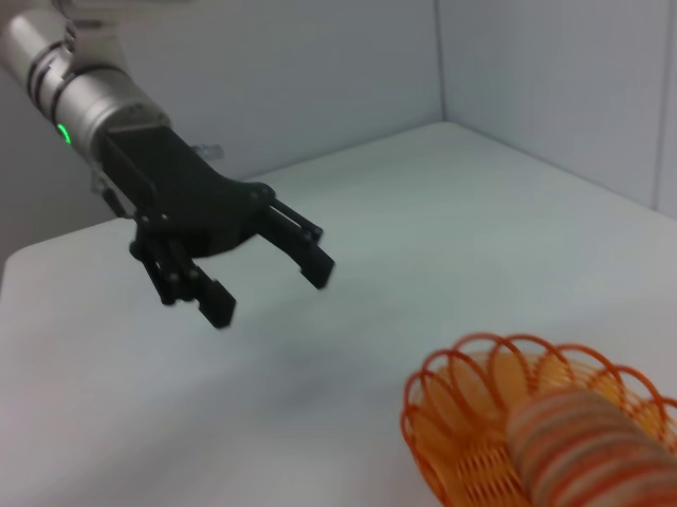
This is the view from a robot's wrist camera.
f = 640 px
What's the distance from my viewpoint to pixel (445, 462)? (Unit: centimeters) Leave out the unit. 35.0
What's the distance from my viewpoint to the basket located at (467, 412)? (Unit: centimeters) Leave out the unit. 37.3
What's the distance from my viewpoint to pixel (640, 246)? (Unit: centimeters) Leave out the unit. 51.2
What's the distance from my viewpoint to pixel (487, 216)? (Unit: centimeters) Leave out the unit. 60.5
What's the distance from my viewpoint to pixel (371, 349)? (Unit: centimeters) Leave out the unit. 45.9
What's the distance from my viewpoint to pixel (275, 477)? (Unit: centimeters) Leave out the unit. 37.1
